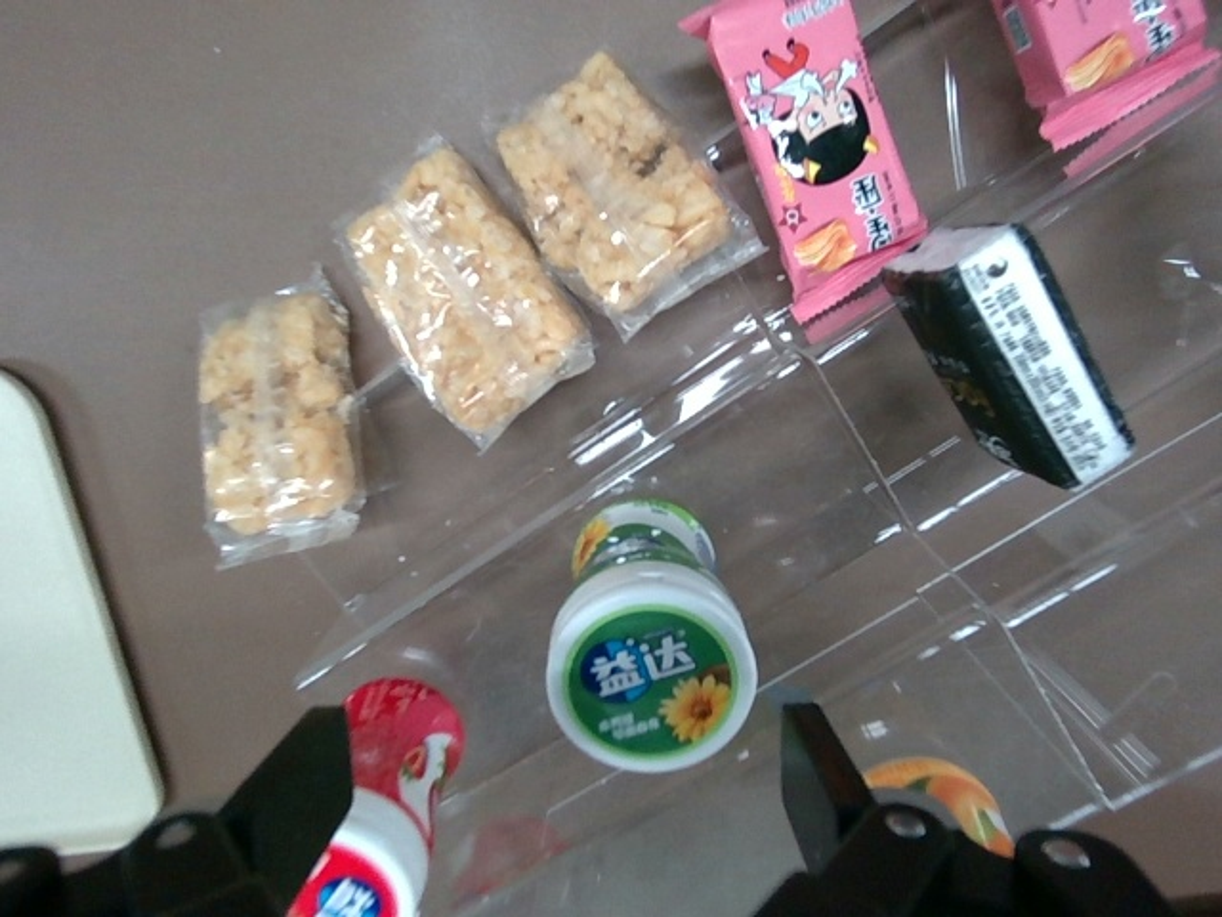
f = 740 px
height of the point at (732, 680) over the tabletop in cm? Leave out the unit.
16.9

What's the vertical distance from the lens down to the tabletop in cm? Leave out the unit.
34.3

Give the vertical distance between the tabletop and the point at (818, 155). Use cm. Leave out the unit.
6.7

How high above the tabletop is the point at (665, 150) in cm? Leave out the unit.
3.9

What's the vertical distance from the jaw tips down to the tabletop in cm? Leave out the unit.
20.4

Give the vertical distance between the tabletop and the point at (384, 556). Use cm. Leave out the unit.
0.0

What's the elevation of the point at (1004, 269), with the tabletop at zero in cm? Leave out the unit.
14.3

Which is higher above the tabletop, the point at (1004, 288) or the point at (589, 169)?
point at (1004, 288)

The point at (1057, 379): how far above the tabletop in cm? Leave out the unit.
14.3

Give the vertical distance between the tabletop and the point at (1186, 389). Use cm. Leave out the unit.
0.0

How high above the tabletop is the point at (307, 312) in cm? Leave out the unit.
2.6

